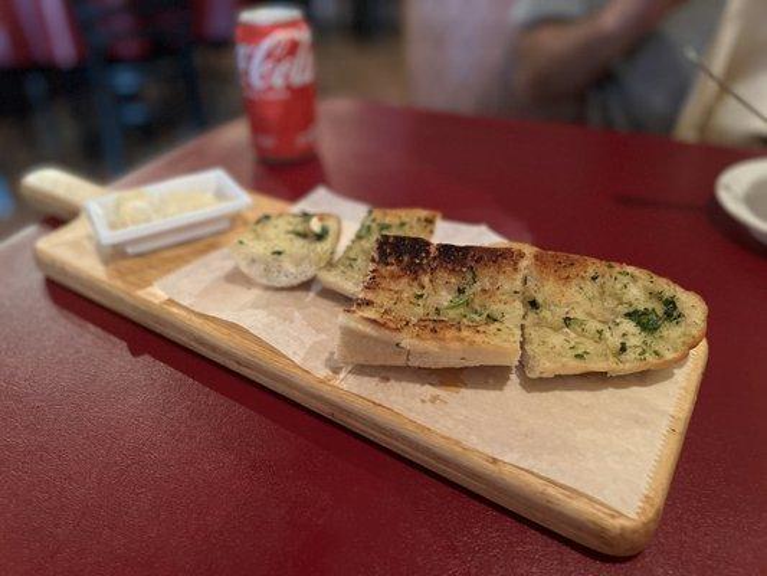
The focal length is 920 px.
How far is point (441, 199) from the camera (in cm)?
68.5
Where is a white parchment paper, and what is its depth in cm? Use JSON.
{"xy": [462, 399], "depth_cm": 45.9}
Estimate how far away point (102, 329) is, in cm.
54.0
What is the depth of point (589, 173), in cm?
71.7
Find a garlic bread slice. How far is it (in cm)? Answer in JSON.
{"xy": [436, 307], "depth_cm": 49.6}
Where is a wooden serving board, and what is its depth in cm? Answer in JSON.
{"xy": [340, 403], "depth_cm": 46.1}
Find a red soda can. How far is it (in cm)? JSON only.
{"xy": [278, 81], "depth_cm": 69.4}
